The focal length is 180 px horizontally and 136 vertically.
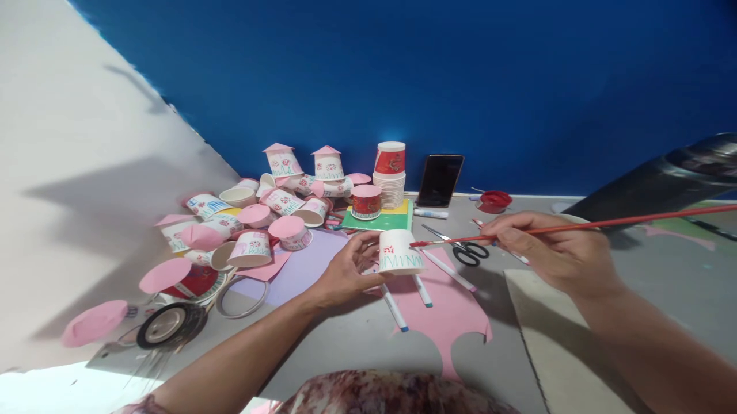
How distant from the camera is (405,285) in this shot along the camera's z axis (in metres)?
0.32

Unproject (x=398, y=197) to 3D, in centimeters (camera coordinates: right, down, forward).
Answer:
(8.5, -3.6, 43.5)

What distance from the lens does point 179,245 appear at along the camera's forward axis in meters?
0.34

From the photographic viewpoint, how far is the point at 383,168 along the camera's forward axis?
1.220 ft

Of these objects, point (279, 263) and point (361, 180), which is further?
point (361, 180)

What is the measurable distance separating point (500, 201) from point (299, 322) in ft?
1.63

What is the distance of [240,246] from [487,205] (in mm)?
529

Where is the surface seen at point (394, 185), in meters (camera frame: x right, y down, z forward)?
(0.072, -0.068, 0.405)

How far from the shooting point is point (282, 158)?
373 millimetres

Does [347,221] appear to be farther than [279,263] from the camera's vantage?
Yes

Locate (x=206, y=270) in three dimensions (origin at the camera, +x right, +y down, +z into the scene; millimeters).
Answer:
(-264, 138, 312)

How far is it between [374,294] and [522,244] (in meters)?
0.24

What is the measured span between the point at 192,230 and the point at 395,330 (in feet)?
1.25

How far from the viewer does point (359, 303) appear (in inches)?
11.78

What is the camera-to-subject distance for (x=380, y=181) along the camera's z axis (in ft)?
1.33

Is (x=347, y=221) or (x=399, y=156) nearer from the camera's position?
(x=399, y=156)

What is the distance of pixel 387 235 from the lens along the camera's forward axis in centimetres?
28.0

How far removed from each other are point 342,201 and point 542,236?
1.268 feet

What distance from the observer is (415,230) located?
0.41m

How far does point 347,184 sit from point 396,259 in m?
0.25

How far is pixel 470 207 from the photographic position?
45.9 cm
